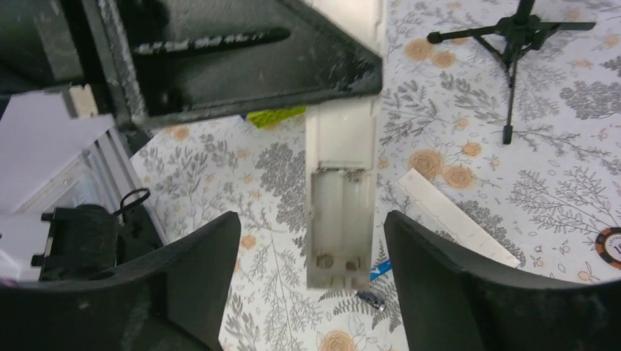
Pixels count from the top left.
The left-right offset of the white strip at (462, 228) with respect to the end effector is 16.4 cm right.
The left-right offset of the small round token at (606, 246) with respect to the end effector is 27.9 cm right.
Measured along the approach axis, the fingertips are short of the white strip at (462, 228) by 9.8 cm.
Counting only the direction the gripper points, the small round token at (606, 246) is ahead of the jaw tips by 6.0 cm.
